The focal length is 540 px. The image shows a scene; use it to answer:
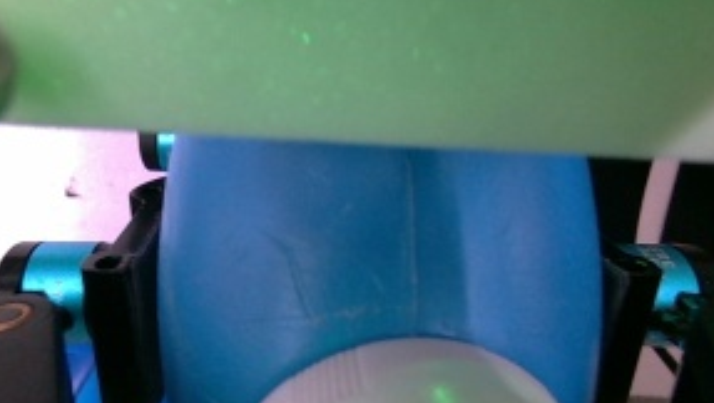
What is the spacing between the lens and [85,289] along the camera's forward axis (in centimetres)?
7.5

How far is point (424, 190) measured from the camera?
0.222 ft

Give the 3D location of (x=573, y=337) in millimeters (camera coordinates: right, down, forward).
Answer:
(27, 17, 72)

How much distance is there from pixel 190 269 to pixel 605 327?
64 millimetres

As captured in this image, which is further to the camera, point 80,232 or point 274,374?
point 80,232

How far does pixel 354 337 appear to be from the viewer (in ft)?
0.214

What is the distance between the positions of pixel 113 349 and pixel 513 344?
56 mm

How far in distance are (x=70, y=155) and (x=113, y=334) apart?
0.254 meters

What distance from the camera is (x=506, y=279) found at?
6.9 cm

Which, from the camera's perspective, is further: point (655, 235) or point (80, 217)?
point (655, 235)

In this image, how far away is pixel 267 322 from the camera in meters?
0.065

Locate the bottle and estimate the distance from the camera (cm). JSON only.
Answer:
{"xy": [366, 269], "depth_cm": 6.6}

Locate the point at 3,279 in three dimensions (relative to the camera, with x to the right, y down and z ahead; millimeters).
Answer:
(-55, 12, 78)

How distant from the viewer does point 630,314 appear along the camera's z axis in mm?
87

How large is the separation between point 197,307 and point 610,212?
0.389 m

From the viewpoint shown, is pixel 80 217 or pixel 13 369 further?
pixel 80 217

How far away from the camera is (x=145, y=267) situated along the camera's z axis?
81mm

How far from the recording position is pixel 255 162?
6.8 cm
